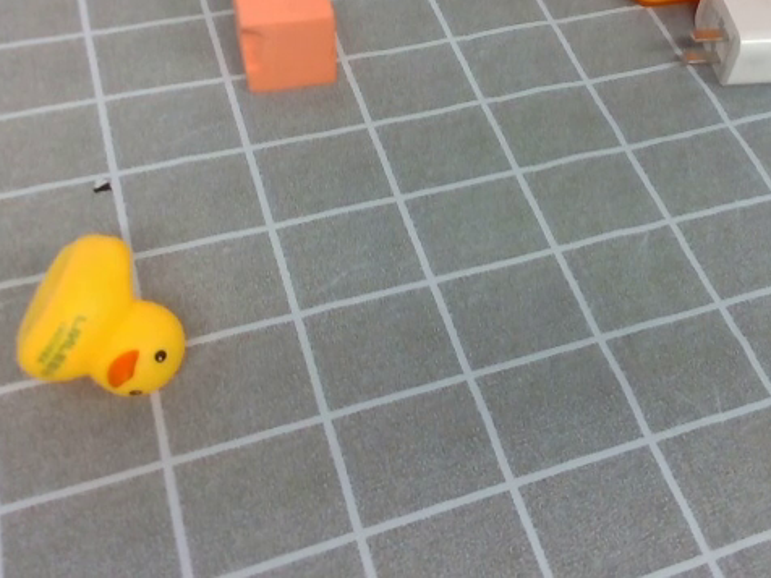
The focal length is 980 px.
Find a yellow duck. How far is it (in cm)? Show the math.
Location: (88, 326)
Edges: (94, 379), (121, 241)
Size in the image = √((121 - 94)² + (379 - 241)²) = 141 px
Real size ≈ 4.2 cm
Distance from the camera = focal length · real size / size in the image = 980 · 4.2 / 141 = 29.2 cm
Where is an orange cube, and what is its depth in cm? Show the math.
Location: (282, 2)
Edges: (239, 30), (333, 17)
Size in the image = √((333 - 239)² + (30 - 17)²) = 95 px
Real size ≈ 3.6 cm
Distance from the camera = focal length · real size / size in the image = 980 · 3.6 / 95 = 37.1 cm
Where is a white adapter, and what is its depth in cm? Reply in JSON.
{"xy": [763, 28], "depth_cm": 42.0}
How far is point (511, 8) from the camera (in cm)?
45.1
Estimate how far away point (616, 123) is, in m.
0.412
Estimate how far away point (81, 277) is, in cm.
29.3
